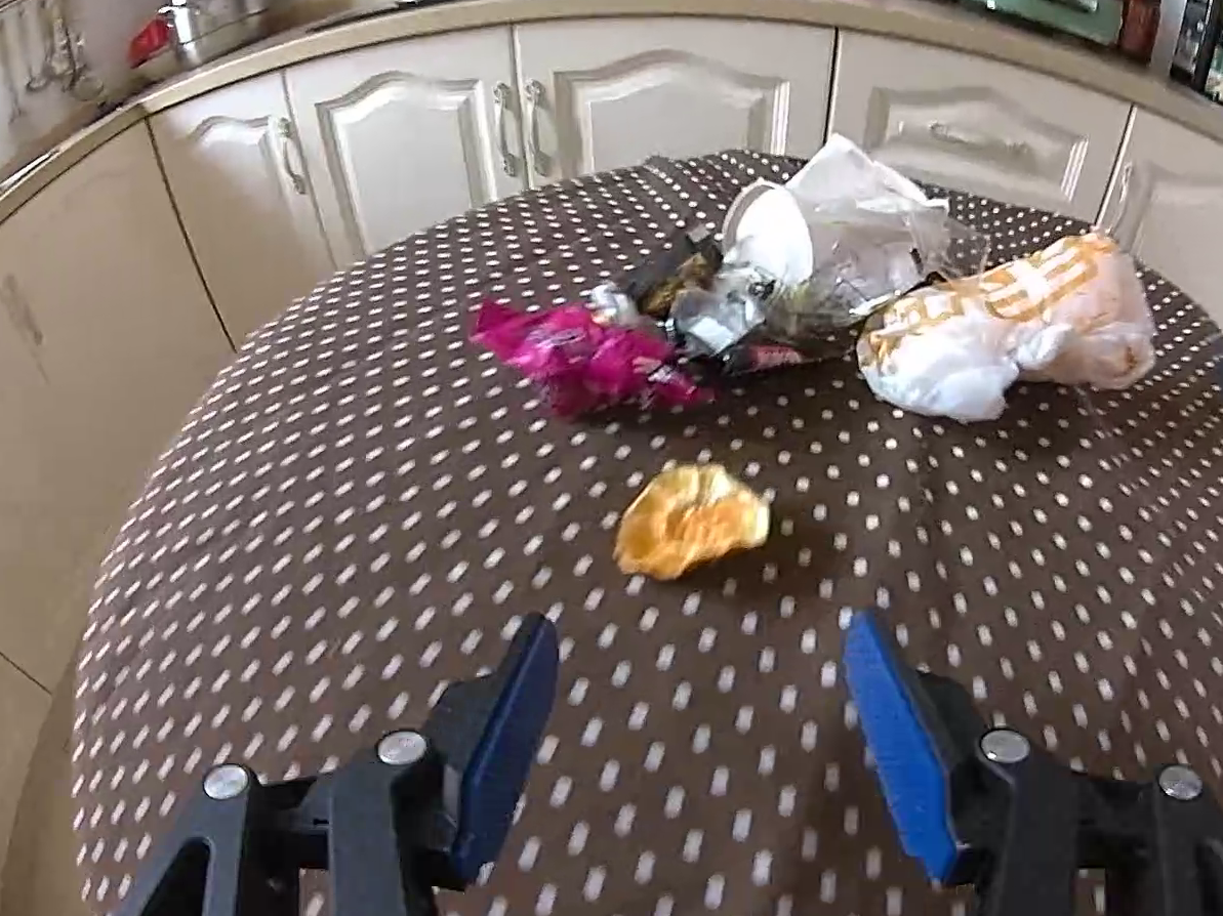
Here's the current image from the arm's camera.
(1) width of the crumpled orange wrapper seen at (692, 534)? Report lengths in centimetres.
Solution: 4.1
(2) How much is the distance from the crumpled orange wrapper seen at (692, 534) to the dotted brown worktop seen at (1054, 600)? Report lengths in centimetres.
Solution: 11.0
